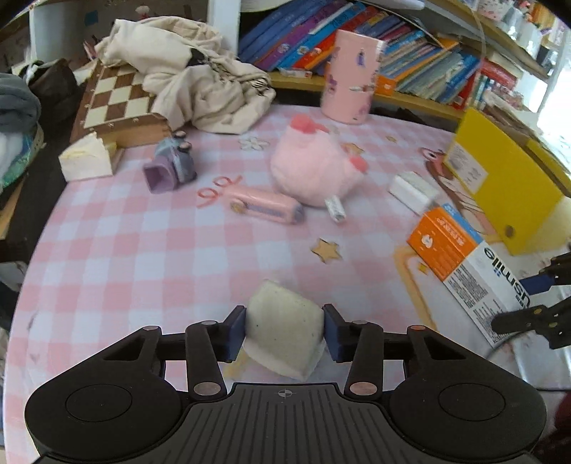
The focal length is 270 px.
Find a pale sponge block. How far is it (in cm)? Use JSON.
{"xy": [284, 324], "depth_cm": 13.4}
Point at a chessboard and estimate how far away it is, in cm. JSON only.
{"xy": [116, 107], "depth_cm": 26.8}
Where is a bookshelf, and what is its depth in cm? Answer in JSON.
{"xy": [314, 84], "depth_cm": 44.1}
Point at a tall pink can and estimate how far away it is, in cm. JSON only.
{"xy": [355, 57], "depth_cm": 33.0}
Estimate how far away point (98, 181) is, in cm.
25.9
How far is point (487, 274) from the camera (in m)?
0.19
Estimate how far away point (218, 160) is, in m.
0.30
